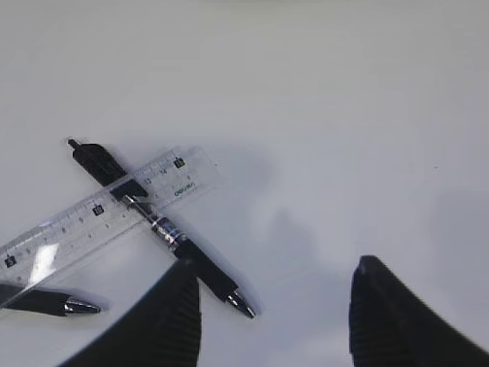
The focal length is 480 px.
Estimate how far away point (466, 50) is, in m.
0.311
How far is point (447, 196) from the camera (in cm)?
27.4
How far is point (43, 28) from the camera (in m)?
0.315
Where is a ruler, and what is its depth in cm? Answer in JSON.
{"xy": [44, 252], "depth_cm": 25.2}
